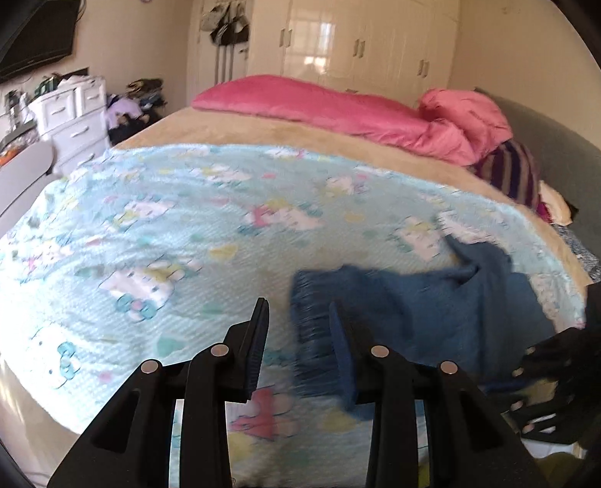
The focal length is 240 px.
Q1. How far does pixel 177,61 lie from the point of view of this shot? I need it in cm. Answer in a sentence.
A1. Pixel 177,61 sits 202.7cm from the camera.

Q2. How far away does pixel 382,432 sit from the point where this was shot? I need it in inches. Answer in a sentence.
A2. In camera coordinates, pixel 382,432 has a depth of 1.7in.

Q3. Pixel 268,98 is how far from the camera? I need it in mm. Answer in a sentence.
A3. Seen from the camera, pixel 268,98 lies at a depth of 930mm.

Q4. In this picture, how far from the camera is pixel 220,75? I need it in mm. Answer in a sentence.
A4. The range from the camera to pixel 220,75 is 2503mm.

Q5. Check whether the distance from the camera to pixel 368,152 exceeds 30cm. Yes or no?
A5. yes

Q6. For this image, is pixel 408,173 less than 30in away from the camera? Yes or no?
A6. yes

